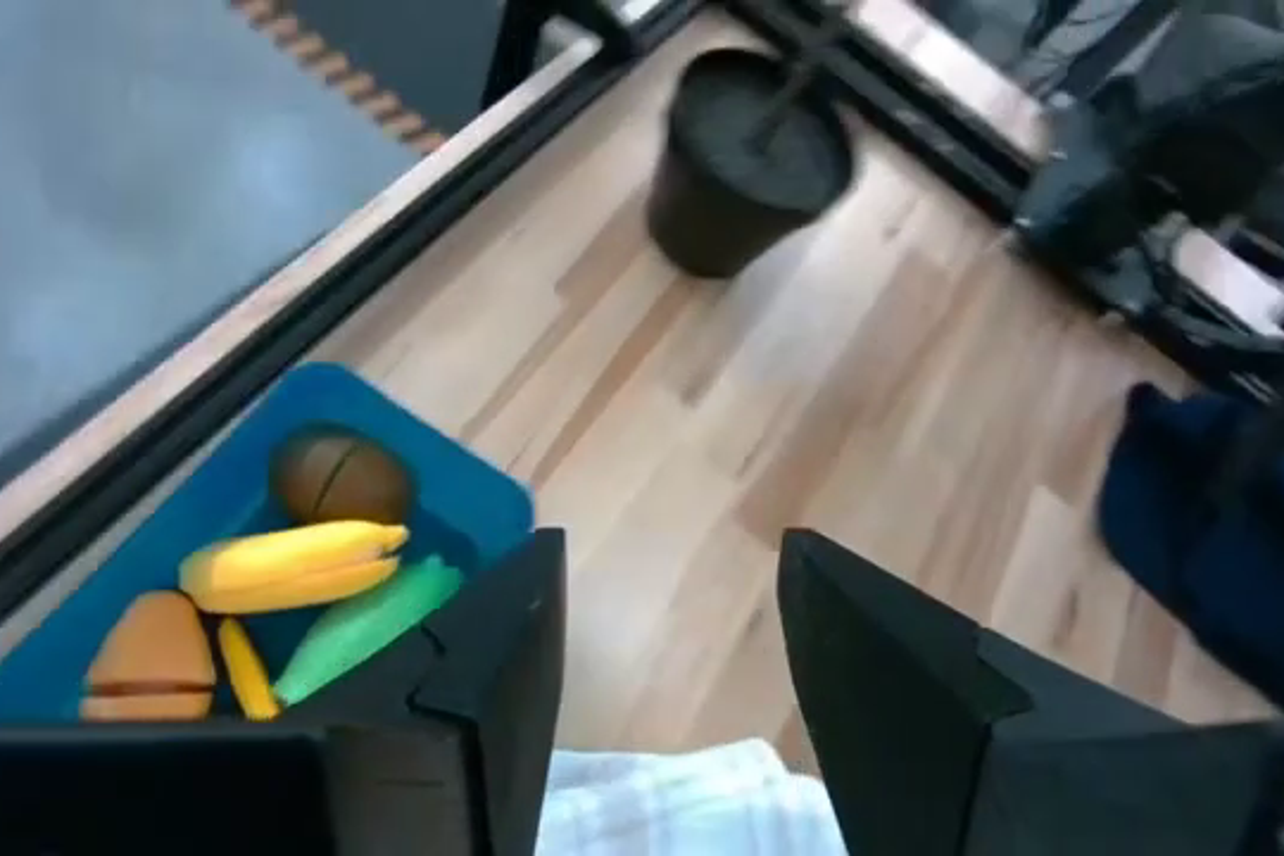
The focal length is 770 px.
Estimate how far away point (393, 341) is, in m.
0.43
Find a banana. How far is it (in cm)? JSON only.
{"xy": [298, 567], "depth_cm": 31.5}
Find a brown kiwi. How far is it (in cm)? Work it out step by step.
Position in the image: (341, 479)
Edge pixels: (272, 477), (407, 477)
Size in the image = 407 - 272 = 135 px
Actual size ≈ 5.8 cm
Depth = focal length * actual size / size in the image = 770 * 5.8 / 135 = 33.1 cm
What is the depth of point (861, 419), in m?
0.51
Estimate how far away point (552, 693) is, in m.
0.09
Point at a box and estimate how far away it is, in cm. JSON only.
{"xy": [455, 486], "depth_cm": 36.3}
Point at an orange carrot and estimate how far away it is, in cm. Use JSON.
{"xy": [146, 655], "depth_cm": 29.7}
